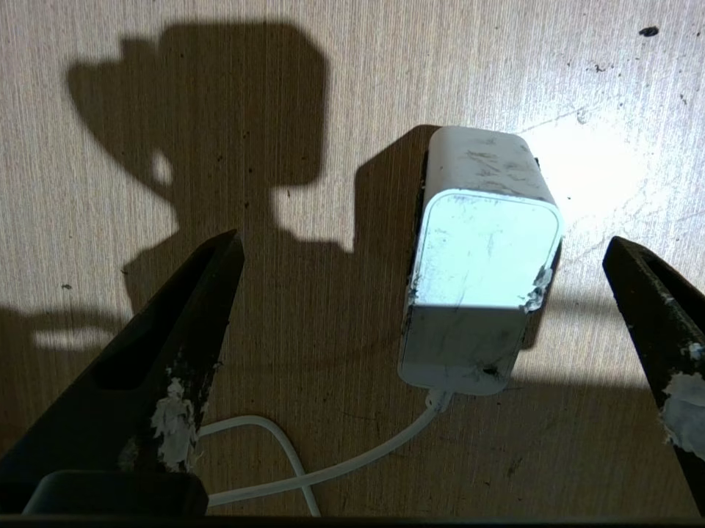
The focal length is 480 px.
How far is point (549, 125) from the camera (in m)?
0.16
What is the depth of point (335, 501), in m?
0.20
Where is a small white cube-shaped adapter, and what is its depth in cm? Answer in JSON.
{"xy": [493, 222], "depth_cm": 10.6}
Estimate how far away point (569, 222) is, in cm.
16.5
